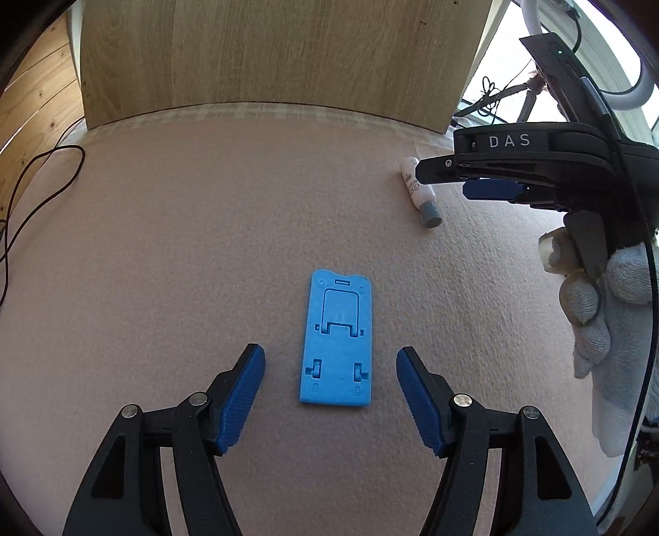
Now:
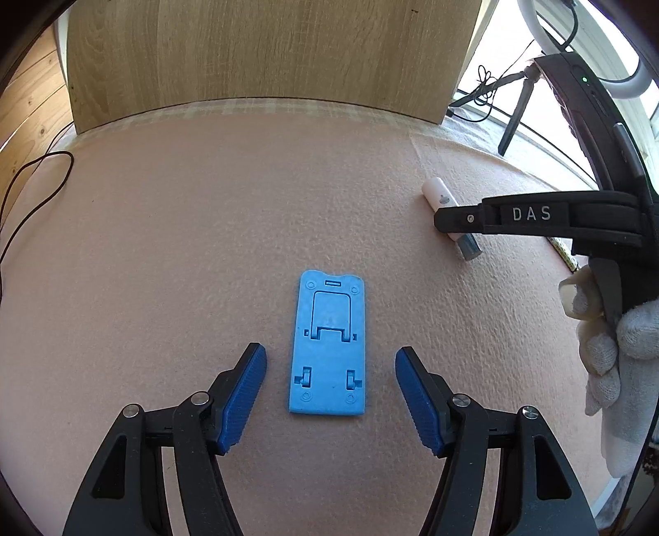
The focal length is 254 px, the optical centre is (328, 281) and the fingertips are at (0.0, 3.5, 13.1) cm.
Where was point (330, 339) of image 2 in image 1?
[339, 334]
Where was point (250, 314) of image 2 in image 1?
[263, 309]
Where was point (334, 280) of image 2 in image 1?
[343, 279]
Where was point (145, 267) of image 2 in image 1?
[158, 263]
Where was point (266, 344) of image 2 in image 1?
[278, 338]
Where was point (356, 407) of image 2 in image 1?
[363, 399]
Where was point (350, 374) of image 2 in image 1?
[357, 367]
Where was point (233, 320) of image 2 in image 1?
[247, 315]
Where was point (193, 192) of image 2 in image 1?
[206, 192]
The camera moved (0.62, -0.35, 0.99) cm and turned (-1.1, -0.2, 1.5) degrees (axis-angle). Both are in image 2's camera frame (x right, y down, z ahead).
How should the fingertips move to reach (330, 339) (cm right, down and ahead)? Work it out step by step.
Same point in image 1: (339, 334)
Lens distortion: small
With the camera's turn undone = (339, 334) rotated by (1.1, 0.2, -1.5) degrees = (341, 329)
Shift in x = 341 - 330 = 11 px
Pixels from centre = 341 - 328 = 13 px
Depth = (focal length · move right - pixels from centre · move ahead) / shift = (254 · 0.62 - 13 · 0.99) / 11 = (157.48 - 12.87) / 11 = 144.61 / 11 = 13.1 cm
Right of the camera = (x - centre x) · depth / focal length = (330 - 328) · 13.1 / 254 = 0.1 cm
Down from the camera = (y - centre y) · depth / focal length = (339 - 281) · 13.1 / 254 = 3.0 cm
Offset = (right, down, depth) - fingertips = (0.1, 3.0, 13.1) - (0.0, 3.5, 13.1) = (0.1, -0.5, 0.0) cm
Between the fingers? yes
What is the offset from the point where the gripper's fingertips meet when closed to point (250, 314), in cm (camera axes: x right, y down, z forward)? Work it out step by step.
Same point in image 1: (263, 309)
Lens distortion: small
With the camera's turn undone = (263, 309) rotated by (1.1, 0.2, -1.5) degrees = (265, 306)
Shift in x = 265 - 250 = 15 px
Pixels from centre = 265 - 328 = -63 px
Depth = (focal length · move right - pixels from centre · move ahead) / shift = (254 · 0.62 - (-63) · 0.99) / 15 = (157.48 - (-62.37)) / 15 = 219.85 / 15 = 14.7 cm
Right of the camera ≈ -4.7 cm
Down from the camera ≈ 2.0 cm
Offset = (right, down, depth) - fingertips = (-4.7, 2.0, 14.7) - (0.0, 3.5, 13.1) = (-4.7, -1.5, 1.6) cm
Between the fingers? no
